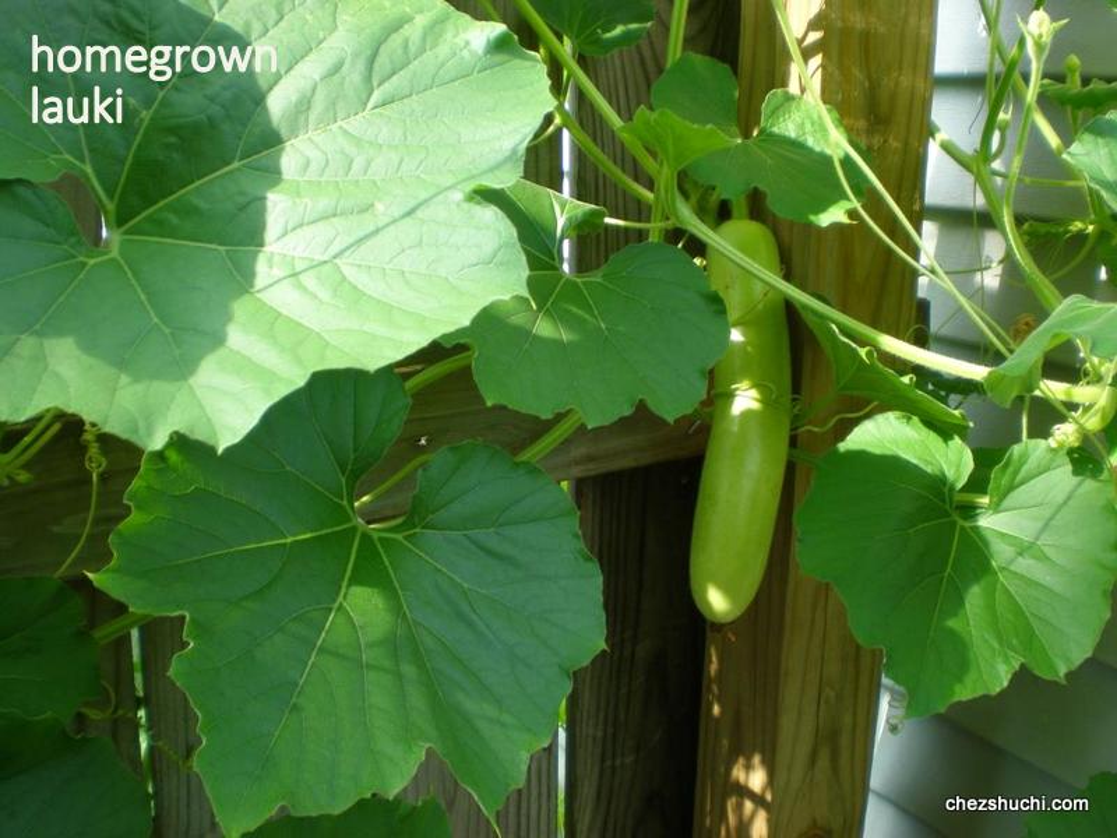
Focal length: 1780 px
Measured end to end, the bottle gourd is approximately 25.7 cm.
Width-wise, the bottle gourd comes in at 5.0 cm.
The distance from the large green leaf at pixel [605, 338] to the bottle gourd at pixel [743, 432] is 17.2 cm.
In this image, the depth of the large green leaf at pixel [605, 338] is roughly 101.0 cm.
